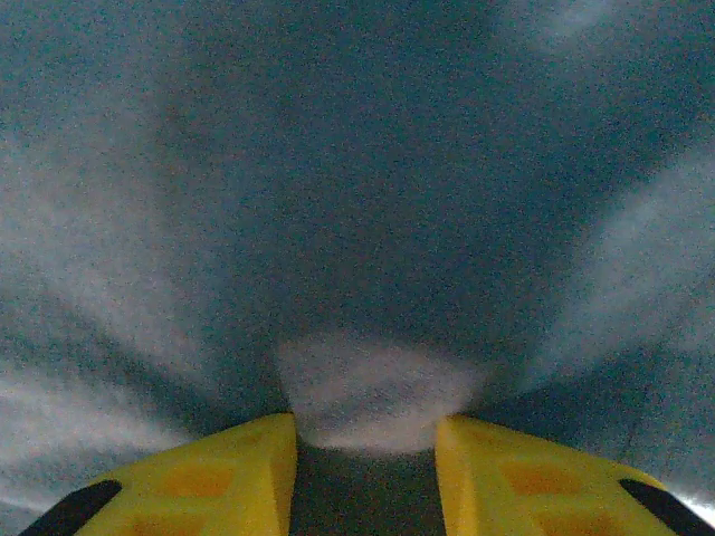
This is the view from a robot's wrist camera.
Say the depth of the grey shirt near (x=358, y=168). 6.5 cm
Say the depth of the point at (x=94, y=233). 7.2 cm
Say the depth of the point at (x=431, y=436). 9.5 cm
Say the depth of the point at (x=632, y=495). 5.9 cm
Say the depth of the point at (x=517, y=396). 8.8 cm
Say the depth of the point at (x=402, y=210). 6.9 cm
